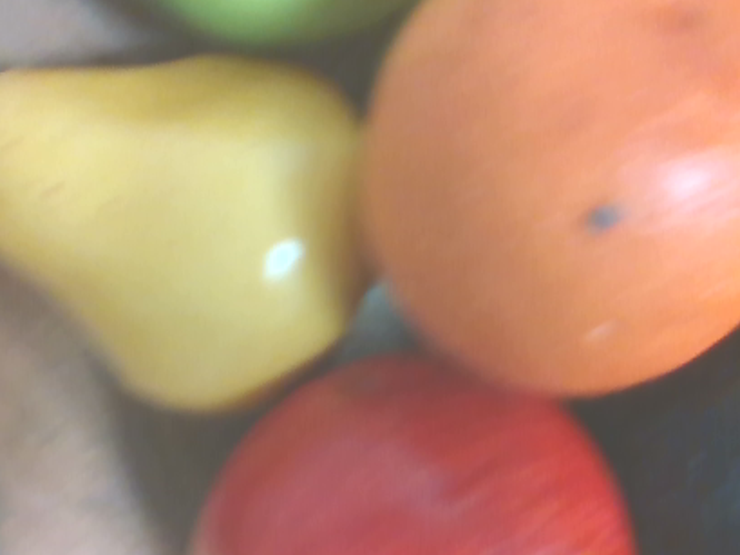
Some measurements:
From the camera, how far is the yellow pear at [152, 219]? (Unit: metres) -> 0.196 m
In this image, is pixel [87, 422] over 0.1 m away from the camera? -> yes
whats closer to the camera pixel [520, 170] or pixel [315, 2] -> pixel [520, 170]
